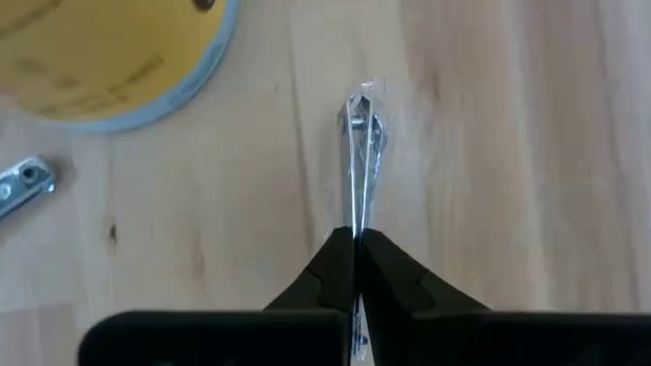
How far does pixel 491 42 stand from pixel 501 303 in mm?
101

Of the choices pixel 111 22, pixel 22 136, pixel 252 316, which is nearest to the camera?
pixel 252 316

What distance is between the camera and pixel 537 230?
0.432ft

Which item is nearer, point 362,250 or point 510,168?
point 362,250

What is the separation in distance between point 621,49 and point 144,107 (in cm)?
18.0

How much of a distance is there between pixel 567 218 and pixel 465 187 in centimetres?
4.2

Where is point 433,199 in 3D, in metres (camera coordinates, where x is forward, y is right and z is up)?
(0.132, 0.042, -0.006)

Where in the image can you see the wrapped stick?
(354,225)

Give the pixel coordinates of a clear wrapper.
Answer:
(357, 150)

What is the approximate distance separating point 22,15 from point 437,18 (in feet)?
0.412

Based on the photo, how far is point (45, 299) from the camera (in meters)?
0.130

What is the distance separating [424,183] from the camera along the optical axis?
132mm

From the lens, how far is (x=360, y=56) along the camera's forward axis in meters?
0.132

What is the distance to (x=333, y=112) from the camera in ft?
0.431

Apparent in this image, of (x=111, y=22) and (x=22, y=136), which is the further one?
(x=22, y=136)

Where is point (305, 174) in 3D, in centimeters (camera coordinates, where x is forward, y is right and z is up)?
(13.1, -0.8, 0.3)

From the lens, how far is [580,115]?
0.433 feet

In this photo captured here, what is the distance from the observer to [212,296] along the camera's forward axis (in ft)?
0.428

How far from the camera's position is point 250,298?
13.1 cm
